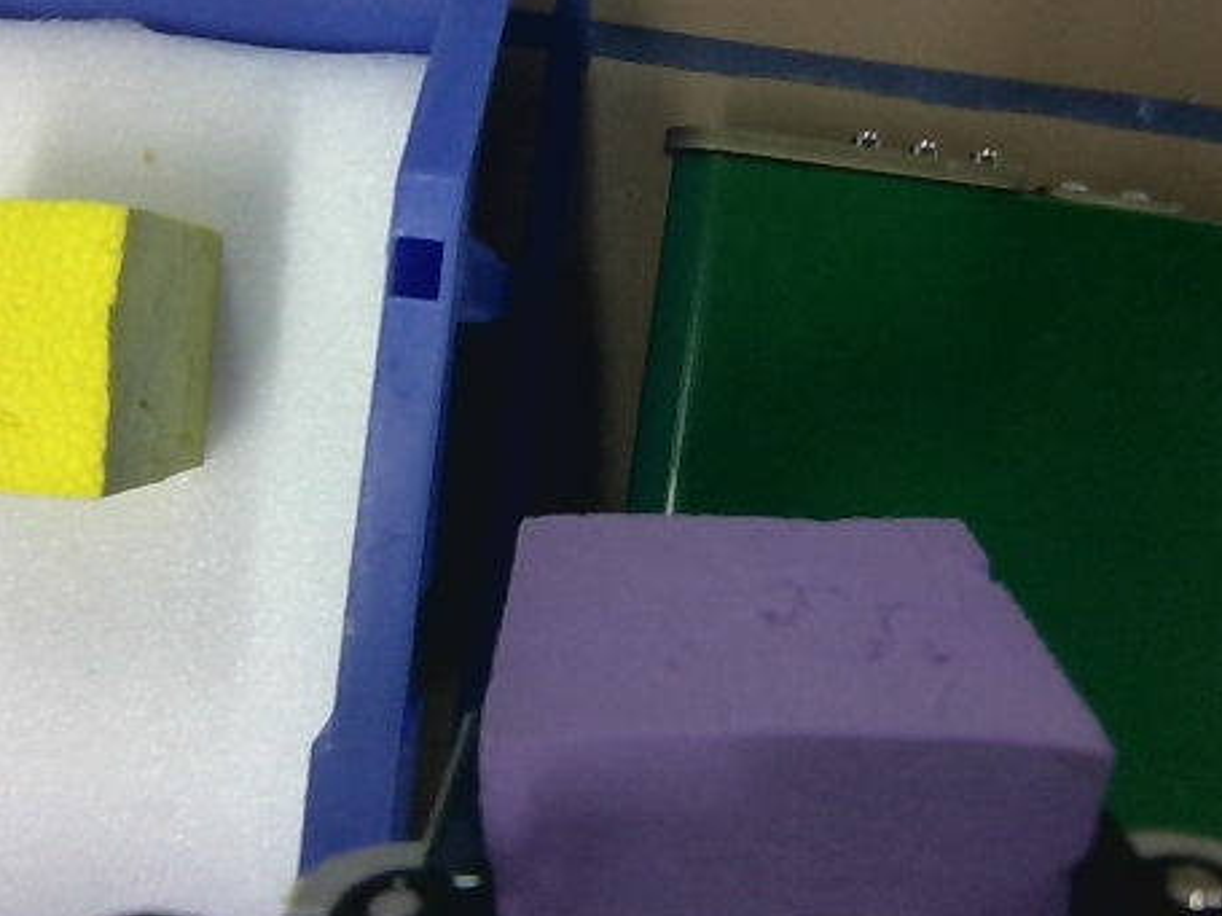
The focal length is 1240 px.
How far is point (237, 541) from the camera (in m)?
0.311
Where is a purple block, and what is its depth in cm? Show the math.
Location: (793, 740)
Opposite edges: (479, 740), (1107, 740)
Apparent size = 1107 − 479 = 628 px
Actual size ≈ 6.2 cm
Distance from the camera = focal length × actual size / apparent size = 1240 × 6.2 / 628 = 12.2 cm
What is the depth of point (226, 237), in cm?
31.2
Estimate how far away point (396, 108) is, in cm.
31.3
